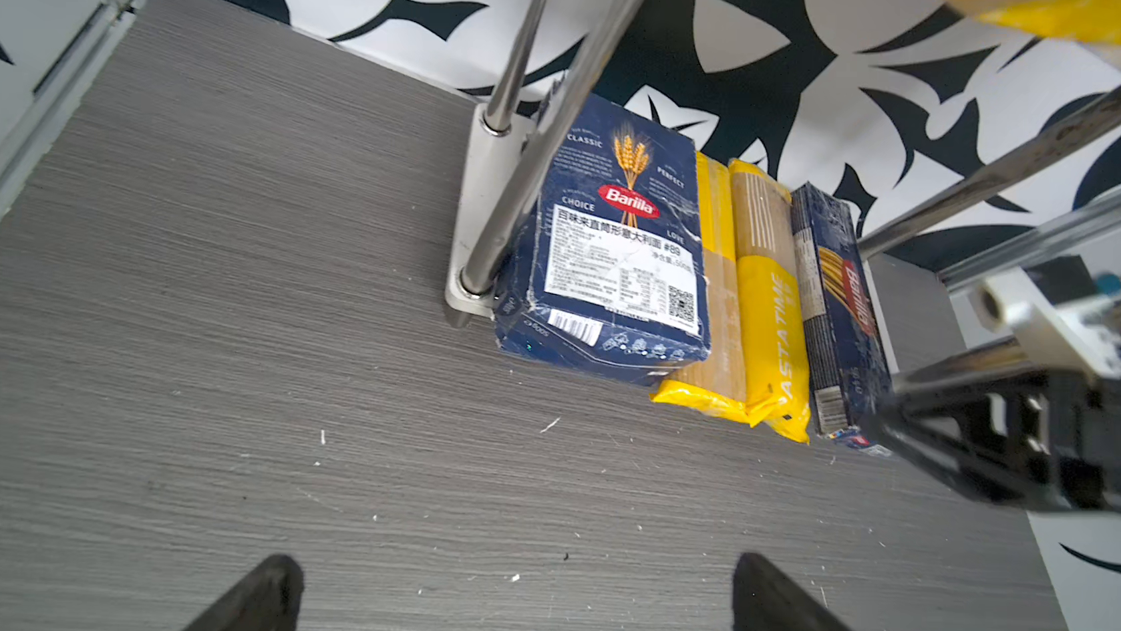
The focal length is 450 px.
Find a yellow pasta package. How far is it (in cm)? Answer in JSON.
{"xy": [776, 367], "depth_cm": 37.8}
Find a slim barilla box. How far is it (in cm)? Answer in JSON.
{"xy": [598, 289], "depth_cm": 30.0}
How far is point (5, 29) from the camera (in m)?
0.365
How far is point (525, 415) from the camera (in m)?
0.397
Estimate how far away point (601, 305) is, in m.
0.296
